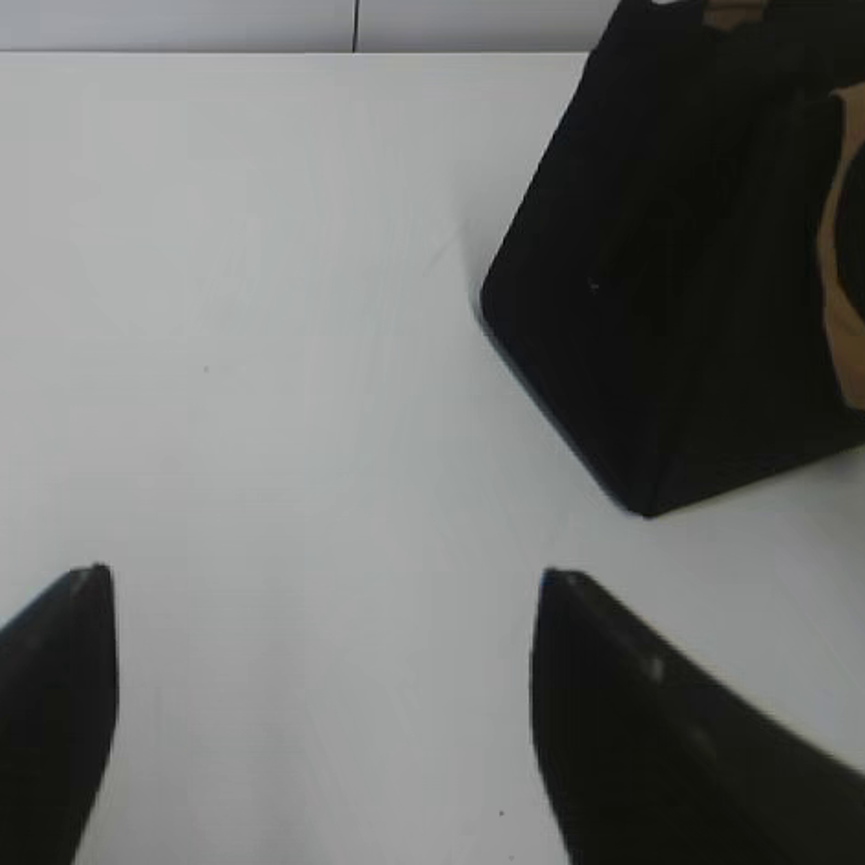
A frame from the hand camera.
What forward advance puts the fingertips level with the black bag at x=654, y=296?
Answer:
10.5 in
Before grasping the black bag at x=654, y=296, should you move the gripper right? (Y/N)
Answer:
Y
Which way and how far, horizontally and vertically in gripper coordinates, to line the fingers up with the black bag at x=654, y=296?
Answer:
5.6 in right / 1.0 in down
